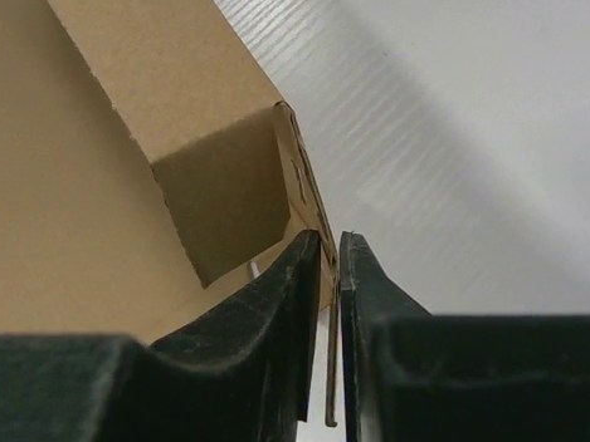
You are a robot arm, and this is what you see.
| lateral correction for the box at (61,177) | Left. |
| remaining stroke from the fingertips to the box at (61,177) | 0.07 m. |
